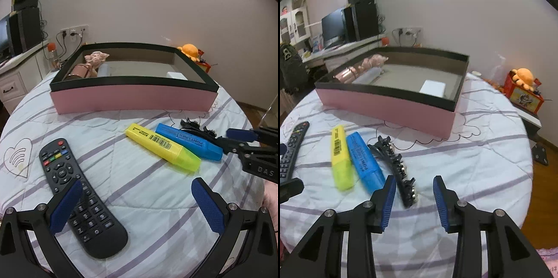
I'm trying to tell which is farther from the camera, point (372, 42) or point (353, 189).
point (372, 42)

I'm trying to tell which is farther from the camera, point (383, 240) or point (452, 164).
point (452, 164)

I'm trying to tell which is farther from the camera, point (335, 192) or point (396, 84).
point (396, 84)

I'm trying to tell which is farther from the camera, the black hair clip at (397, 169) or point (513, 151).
point (513, 151)

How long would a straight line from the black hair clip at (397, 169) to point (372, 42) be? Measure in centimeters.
120.1cm

